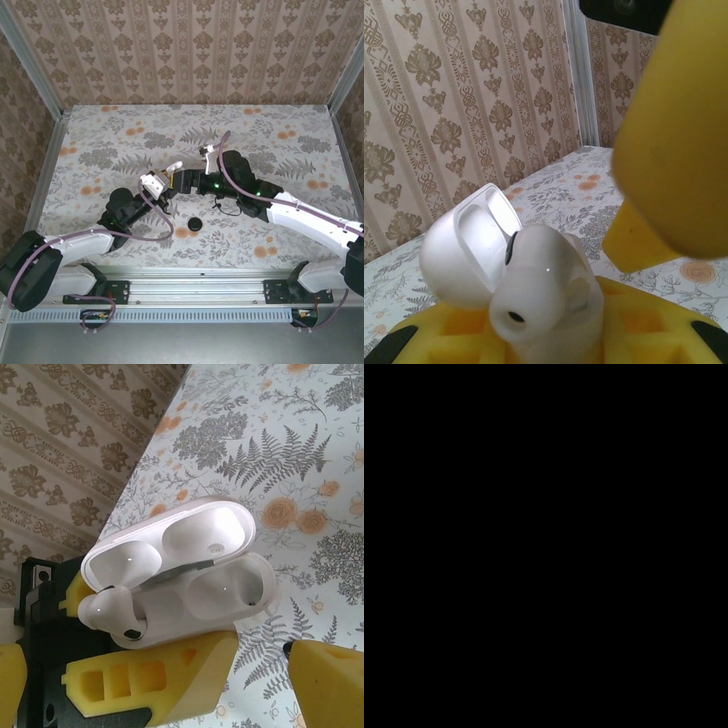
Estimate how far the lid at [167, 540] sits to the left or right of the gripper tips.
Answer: 0.3 cm right
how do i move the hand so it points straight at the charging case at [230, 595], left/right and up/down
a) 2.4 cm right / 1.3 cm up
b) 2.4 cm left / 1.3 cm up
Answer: a
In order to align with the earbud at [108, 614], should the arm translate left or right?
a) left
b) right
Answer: a
